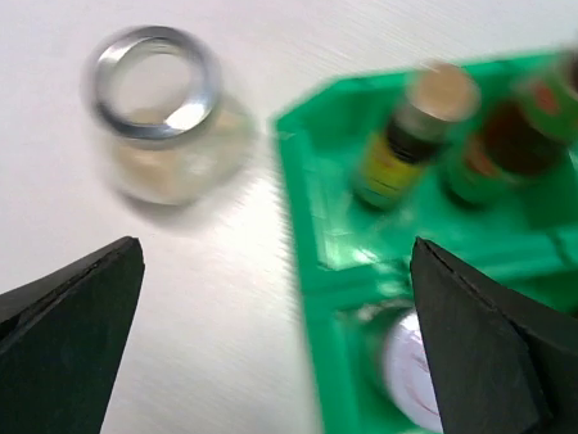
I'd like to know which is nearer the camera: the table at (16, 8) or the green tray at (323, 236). the green tray
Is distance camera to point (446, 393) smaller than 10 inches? yes
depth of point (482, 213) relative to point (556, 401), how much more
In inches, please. 11.4 inches
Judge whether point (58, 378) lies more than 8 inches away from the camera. no
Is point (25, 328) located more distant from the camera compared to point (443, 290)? no
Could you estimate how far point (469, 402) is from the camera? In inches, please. 4.0 inches
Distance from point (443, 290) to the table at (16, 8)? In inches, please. 16.2 inches
